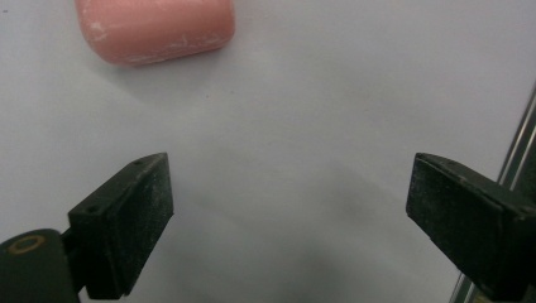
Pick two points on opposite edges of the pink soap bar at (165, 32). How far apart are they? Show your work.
Real size ≈ 5.0 cm
Endpoints: (82, 32), (233, 32)
Size in the image = 233 − 82 = 151 px
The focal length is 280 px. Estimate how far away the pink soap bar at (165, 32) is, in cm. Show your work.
Distance = focal length × real size / size in the image = 280 × 5.0 / 151 = 9.3 cm
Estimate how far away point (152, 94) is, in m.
0.113
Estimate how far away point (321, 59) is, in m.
0.123
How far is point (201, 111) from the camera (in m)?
0.115
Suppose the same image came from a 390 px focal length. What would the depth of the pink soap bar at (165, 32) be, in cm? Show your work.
Distance = focal length × real size / size in the image = 390 × 5.0 / 151 = 12.9 cm
